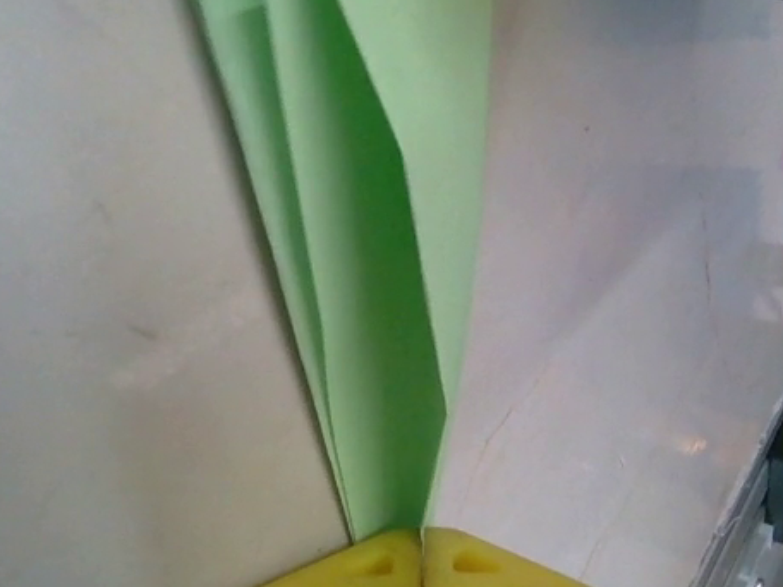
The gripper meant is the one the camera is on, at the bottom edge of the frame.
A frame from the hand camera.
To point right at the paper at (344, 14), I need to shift 0.7 cm left and 7.0 cm up.
